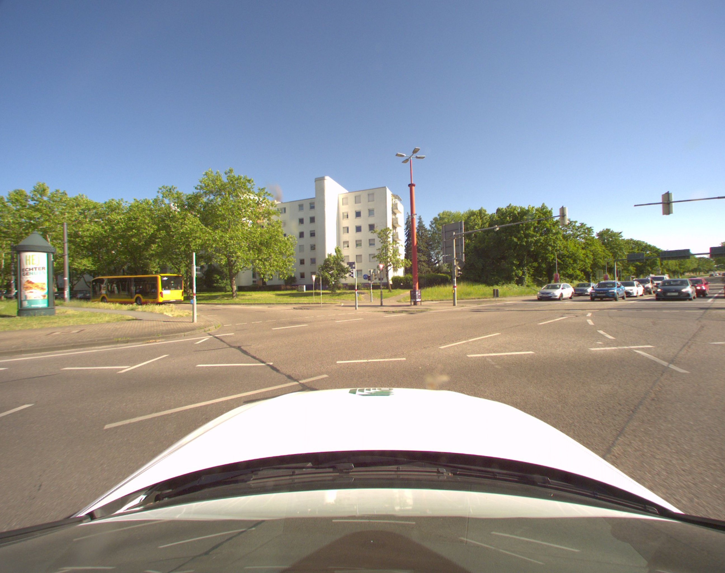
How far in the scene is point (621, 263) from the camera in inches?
2827

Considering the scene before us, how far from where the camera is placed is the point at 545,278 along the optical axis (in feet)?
165

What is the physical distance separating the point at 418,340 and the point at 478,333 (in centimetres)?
216

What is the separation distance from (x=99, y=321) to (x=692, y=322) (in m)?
25.6

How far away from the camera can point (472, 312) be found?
15301mm

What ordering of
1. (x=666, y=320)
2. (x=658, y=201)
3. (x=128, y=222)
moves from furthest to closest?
(x=128, y=222) → (x=658, y=201) → (x=666, y=320)

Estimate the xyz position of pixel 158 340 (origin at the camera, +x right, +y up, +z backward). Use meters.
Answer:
(-7.36, -1.93, -9.53)

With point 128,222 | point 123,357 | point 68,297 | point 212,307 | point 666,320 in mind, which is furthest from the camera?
point 128,222

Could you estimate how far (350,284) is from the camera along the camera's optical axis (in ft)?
152

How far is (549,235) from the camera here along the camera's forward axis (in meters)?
36.5

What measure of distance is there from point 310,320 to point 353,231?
130ft

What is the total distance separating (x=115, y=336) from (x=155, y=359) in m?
5.80

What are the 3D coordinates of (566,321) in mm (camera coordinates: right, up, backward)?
(7768, -1413, -10605)

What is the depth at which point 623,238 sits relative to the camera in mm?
73767

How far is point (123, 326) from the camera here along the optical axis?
41.8 ft

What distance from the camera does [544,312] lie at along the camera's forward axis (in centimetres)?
1382

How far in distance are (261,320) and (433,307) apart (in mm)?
12024

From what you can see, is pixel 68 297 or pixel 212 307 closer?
pixel 212 307

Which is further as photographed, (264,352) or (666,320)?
(666,320)

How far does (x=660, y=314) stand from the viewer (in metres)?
11.5

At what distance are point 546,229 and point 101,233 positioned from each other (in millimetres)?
58033

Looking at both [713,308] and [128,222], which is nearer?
[713,308]

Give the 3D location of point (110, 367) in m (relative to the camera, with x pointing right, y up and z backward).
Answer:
(-5.77, -1.82, -6.07)
